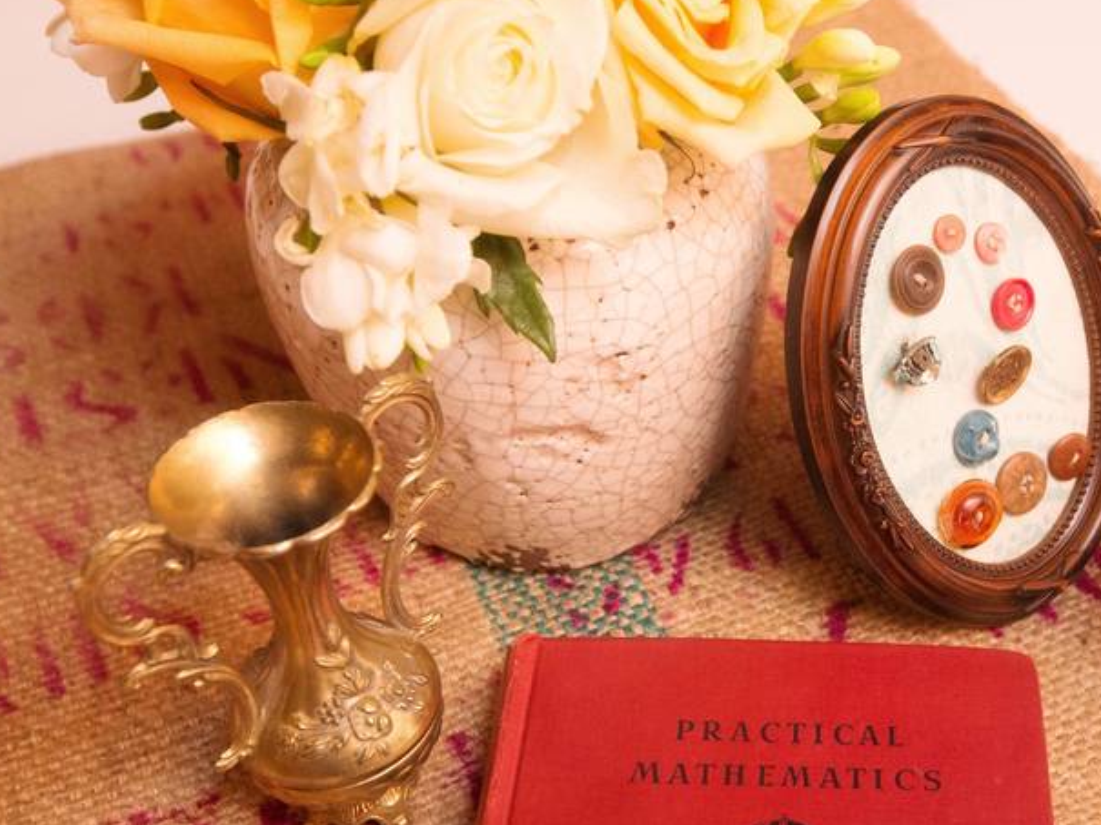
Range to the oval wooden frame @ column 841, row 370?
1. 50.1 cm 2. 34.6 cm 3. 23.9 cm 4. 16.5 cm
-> 1
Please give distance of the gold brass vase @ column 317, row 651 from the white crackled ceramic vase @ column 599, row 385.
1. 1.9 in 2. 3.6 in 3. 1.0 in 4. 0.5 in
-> 2
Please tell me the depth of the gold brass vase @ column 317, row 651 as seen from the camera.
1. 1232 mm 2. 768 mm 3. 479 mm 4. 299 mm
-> 3
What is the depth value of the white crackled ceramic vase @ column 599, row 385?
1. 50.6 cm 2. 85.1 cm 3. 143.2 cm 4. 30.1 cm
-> 1
